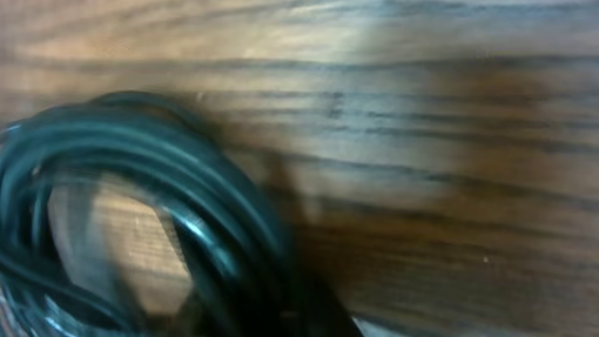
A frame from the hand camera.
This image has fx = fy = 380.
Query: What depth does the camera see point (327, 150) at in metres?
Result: 0.093 m.
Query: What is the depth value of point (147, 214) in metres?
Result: 0.115 m.
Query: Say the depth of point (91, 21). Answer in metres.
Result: 0.108 m.
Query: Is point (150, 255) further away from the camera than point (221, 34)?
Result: Yes.
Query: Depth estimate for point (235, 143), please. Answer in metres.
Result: 0.100 m.
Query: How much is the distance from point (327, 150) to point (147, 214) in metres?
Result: 0.060 m.
